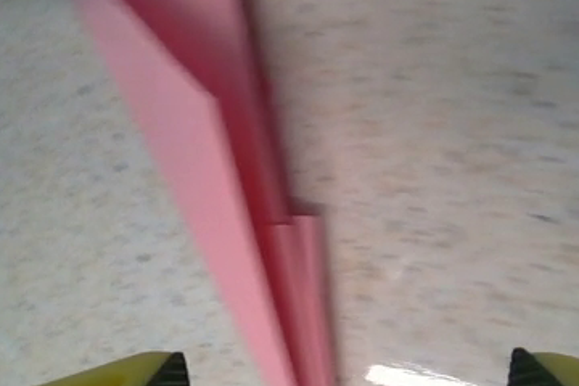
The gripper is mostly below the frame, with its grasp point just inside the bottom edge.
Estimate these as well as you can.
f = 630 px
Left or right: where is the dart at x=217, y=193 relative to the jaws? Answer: The answer is left.
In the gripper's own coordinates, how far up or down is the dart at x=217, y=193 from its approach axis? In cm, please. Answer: Move the gripper 2.9 cm down.
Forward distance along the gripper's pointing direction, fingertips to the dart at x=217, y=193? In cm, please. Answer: Still 10.5 cm.
